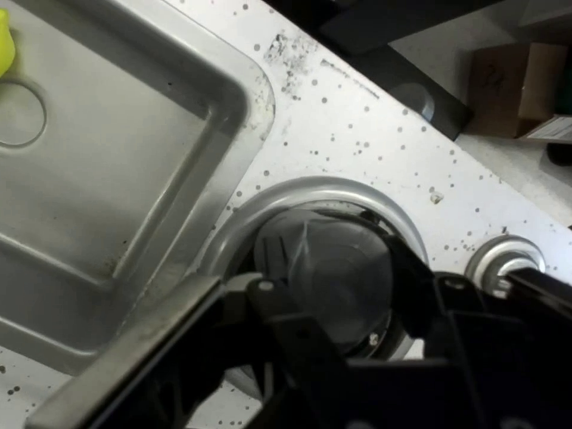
Looking at this photo, what's the depth of the sink at [79, 155]?
A) 58.2 centimeters B) 12.8 centimeters C) 27.3 centimeters
-> C) 27.3 centimeters
What distance separates the point at [97, 367] from the camera?
A) 17.8 centimeters B) 8.5 centimeters C) 77.6 centimeters D) 37.2 centimeters
-> B) 8.5 centimeters
For this image, determine the depth of the point at [160, 23].
A) 10.4 centimeters B) 21.0 centimeters
-> B) 21.0 centimeters
The point at [195, 225] and the point at [494, 163]: which one is nearer to the camera?
A) the point at [195, 225] B) the point at [494, 163]
-> A) the point at [195, 225]
